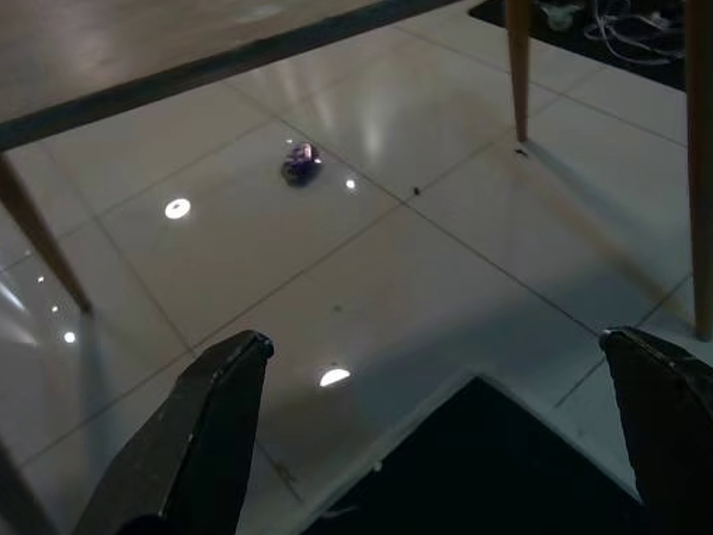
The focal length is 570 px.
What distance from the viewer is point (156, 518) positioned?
0.066 metres

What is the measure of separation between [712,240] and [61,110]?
0.845 metres

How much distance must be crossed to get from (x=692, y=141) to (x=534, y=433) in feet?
1.627

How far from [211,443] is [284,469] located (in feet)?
3.097

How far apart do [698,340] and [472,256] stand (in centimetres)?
44.6

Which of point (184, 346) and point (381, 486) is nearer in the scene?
point (381, 486)

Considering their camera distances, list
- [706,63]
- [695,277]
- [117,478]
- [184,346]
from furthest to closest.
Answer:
[184,346]
[695,277]
[706,63]
[117,478]

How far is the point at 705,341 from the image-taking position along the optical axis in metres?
0.933

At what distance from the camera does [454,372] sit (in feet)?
3.307

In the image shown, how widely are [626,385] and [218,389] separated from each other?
0.229 ft

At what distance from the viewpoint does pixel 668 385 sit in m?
0.084

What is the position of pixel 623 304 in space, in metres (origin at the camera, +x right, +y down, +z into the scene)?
(0.496, 0.068, 1.022)

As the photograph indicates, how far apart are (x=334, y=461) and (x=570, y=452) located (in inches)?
15.02

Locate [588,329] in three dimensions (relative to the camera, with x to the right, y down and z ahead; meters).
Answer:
(0.420, 0.112, 1.002)

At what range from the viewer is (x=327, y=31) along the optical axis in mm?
398

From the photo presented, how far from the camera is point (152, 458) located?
0.240 feet

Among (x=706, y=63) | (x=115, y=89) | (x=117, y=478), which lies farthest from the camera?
(x=706, y=63)

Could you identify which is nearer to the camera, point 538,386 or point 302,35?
point 302,35

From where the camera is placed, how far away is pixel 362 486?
910mm

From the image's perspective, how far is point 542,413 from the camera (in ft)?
3.008

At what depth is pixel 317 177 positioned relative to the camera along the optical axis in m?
1.449

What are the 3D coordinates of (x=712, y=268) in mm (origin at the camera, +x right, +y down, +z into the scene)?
(554, 2, 846)

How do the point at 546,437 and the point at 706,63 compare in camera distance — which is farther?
the point at 546,437
